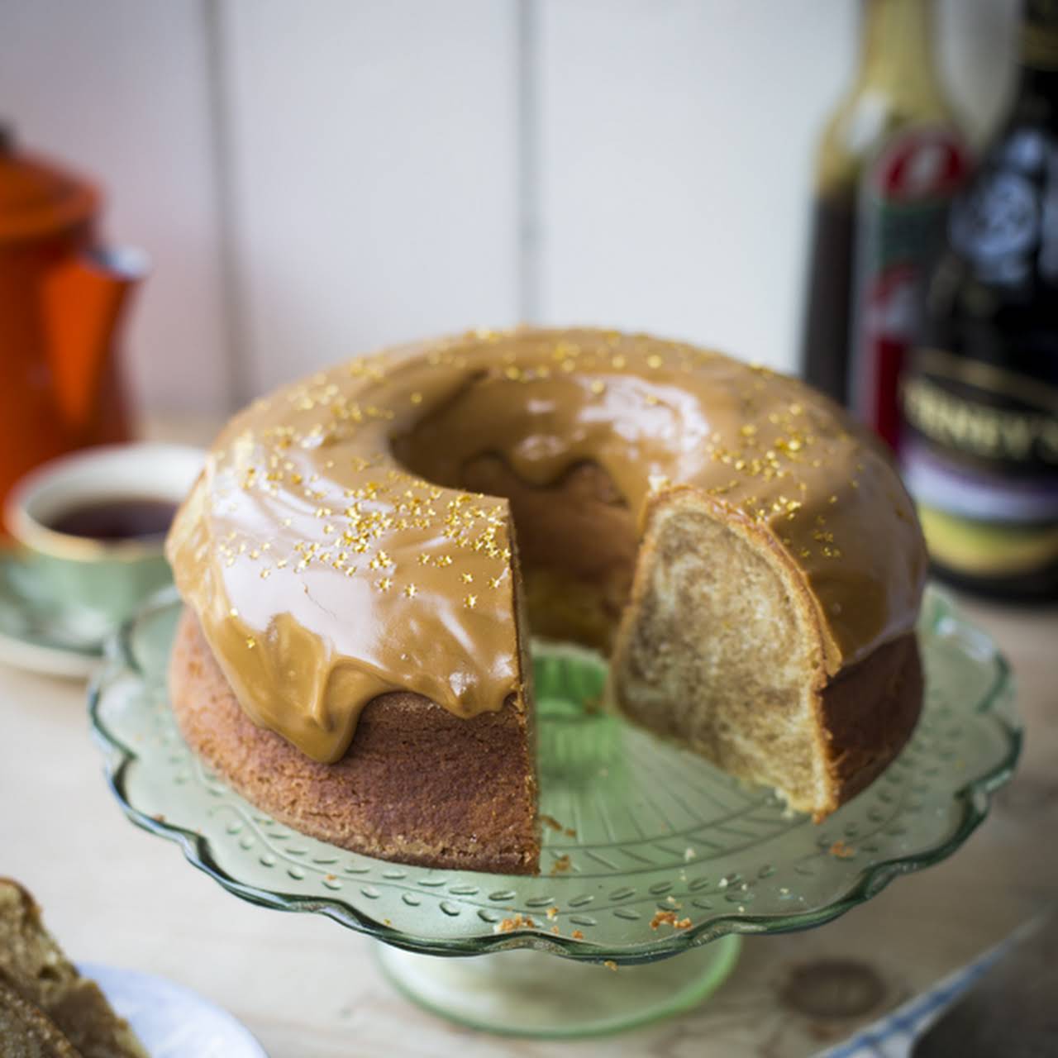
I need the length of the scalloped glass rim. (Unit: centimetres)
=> 26.3
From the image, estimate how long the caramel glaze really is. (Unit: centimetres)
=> 22.7
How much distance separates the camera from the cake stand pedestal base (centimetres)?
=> 71.0
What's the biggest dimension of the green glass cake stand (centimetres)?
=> 26.7
